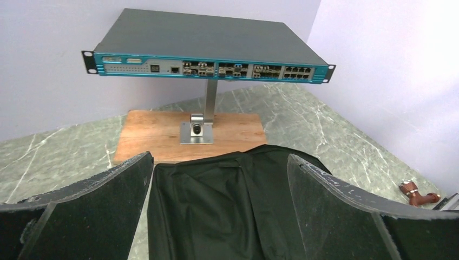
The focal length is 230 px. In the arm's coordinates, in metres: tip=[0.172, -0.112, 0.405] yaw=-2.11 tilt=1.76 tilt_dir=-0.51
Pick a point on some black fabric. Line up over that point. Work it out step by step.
Black fabric: at (222, 216)
Spot straight below the gripper: below the picture
Gap right in the picture ≈ 0.034 m
Gap up in the picture ≈ 0.131 m
Picture right, in the arm's axes = (cos(yaw), sin(yaw)) = (cos(-2.11), sin(-2.11)) = (-0.513, -0.858)
Picture up, in the arm's axes = (-sin(yaw), cos(yaw)) = (0.858, -0.513)
Move = gap right · picture right + gap up · picture up = 0.034 · (-0.513, -0.858) + 0.131 · (0.858, -0.513) = (0.095, -0.096) m
Goal = tip + move = (0.172, -0.112) + (0.095, -0.096) = (0.267, -0.208) m
Length of the move = √(0.095² + (-0.096)²) = 0.135 m
Already lined up (within 0.02 m)? 0.135 ≥ 0.02, so no
